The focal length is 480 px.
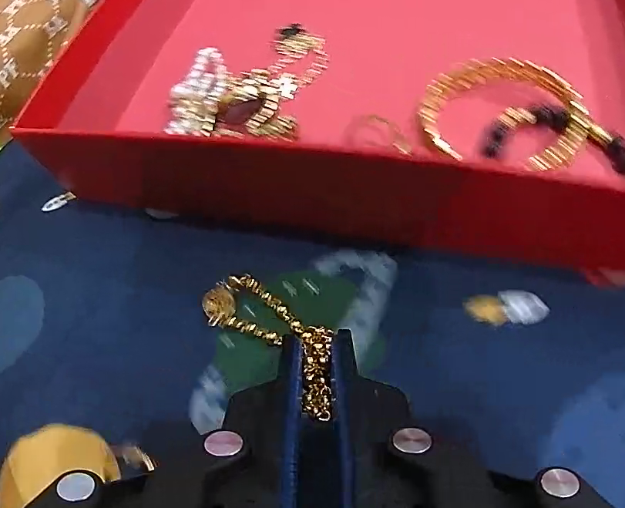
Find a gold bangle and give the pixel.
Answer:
[500, 85]

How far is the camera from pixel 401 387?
0.390ft

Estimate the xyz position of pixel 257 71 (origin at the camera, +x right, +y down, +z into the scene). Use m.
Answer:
(-0.024, -0.079, 0.196)

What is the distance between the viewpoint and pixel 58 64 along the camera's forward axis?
6.17 inches

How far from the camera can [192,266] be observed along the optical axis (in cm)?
15.2

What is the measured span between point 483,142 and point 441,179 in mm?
61

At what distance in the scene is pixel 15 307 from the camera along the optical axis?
151mm

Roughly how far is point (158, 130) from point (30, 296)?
8.7 centimetres

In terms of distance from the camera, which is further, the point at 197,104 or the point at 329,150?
the point at 197,104

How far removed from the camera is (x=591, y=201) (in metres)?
0.10

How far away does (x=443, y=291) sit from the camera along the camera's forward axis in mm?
132

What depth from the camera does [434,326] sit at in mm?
127

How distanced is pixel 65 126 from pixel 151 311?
0.288 ft

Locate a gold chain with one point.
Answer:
(317, 370)

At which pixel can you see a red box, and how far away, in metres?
(392, 209), 0.126 metres

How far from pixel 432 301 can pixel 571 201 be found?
0.05 metres

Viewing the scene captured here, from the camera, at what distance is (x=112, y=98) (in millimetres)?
193

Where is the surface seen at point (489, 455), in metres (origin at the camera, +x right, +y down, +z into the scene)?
(0.043, 0.050, 0.105)

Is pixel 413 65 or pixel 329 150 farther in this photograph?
pixel 413 65

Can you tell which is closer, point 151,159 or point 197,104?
point 151,159
